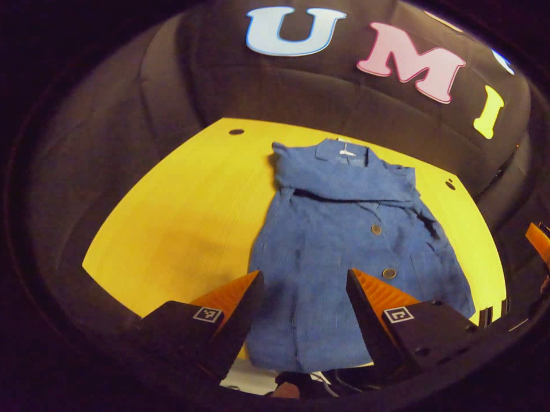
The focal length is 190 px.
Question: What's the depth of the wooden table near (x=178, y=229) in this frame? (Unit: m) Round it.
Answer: 0.30m

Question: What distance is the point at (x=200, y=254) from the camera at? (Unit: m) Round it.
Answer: 0.27m

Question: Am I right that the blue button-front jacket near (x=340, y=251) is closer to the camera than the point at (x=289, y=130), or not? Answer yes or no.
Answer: yes

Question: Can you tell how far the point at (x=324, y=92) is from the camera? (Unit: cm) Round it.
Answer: 51cm

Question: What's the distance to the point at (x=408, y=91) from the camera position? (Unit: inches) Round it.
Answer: 14in

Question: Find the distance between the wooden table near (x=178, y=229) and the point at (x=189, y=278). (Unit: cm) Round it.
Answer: 11cm

